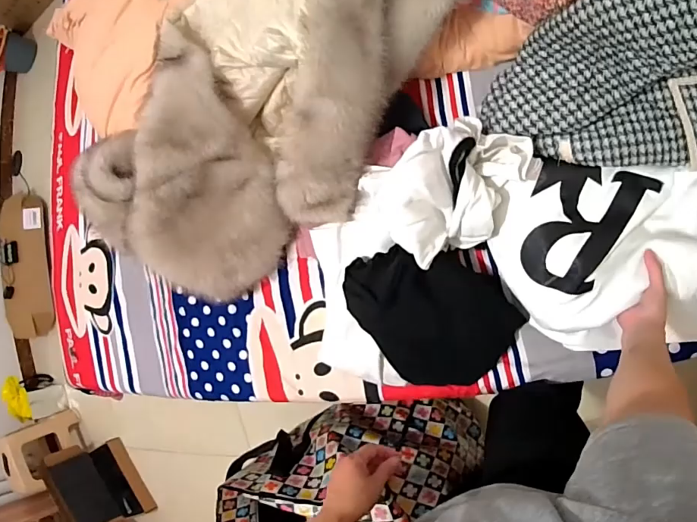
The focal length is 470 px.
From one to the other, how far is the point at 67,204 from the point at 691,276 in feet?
5.077

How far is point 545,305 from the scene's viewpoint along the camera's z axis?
1.989 ft

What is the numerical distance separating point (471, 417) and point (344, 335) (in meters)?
0.504

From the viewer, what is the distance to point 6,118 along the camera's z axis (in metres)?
2.370

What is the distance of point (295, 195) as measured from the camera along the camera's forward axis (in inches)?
30.88

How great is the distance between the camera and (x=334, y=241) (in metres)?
0.820

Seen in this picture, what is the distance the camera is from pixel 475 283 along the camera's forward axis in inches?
27.59

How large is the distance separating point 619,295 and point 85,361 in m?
1.373

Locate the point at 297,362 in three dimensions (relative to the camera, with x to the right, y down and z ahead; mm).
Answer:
(-104, 199, 904)

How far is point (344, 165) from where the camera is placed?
2.416 ft

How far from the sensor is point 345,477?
19.42 inches

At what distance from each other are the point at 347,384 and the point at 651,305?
1.808 feet

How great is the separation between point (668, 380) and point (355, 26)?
593 mm

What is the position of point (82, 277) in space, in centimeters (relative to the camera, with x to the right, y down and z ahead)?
(-78.2, 6.7, 120.6)

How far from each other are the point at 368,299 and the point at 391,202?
150 millimetres

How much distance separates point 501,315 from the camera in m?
0.714

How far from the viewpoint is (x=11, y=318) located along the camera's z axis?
7.155 feet

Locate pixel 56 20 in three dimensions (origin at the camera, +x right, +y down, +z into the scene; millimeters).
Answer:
(-1048, -768, 1219)
